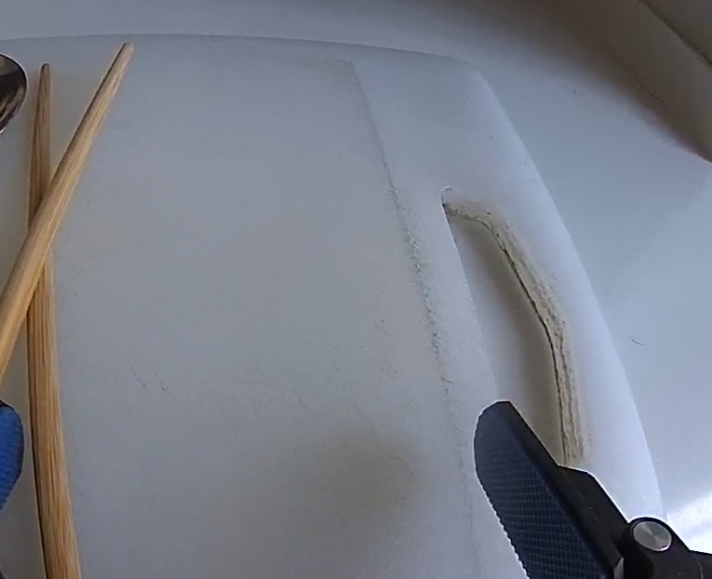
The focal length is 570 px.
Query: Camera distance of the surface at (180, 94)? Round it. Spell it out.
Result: nineteen centimetres
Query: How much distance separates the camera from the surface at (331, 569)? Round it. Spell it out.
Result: eleven centimetres
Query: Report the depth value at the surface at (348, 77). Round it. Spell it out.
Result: twenty-one centimetres
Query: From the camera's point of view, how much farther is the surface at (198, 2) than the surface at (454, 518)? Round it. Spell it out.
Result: thirteen centimetres
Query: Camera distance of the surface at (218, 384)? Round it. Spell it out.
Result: thirteen centimetres
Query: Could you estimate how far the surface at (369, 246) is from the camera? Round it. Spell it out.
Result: sixteen centimetres
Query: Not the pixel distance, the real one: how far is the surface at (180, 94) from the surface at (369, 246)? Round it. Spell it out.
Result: nine centimetres
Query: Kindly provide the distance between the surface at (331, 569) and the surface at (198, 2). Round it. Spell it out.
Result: twenty-five centimetres
